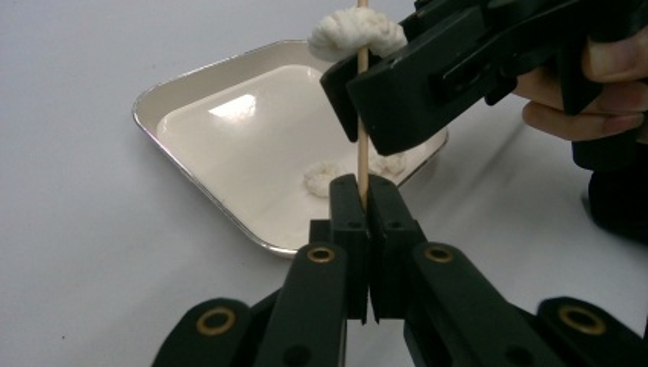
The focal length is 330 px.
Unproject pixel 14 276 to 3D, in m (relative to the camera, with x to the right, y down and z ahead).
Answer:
(-0.129, 0.038, 0.137)

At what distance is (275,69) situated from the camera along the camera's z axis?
0.260 meters

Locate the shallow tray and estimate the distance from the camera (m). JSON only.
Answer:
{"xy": [199, 75], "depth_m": 0.218}

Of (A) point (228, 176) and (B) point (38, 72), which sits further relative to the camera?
(B) point (38, 72)

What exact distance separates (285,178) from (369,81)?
0.111 meters

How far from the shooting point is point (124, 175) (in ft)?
0.583

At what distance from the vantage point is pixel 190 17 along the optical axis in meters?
0.306

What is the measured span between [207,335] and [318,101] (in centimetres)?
20.5

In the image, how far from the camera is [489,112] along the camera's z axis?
0.264 meters

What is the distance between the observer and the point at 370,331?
141mm

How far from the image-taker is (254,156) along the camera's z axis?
19.6cm

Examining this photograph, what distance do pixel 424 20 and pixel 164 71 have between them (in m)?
0.197

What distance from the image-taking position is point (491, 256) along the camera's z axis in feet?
0.571

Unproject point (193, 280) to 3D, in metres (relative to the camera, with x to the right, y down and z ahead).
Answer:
(-0.058, 0.043, 0.145)

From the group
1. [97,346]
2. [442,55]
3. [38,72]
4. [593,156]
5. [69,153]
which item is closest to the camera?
[442,55]

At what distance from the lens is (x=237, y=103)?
0.746ft

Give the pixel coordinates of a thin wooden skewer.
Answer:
(362,144)

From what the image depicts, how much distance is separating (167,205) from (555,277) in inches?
7.98

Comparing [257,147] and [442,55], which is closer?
[442,55]
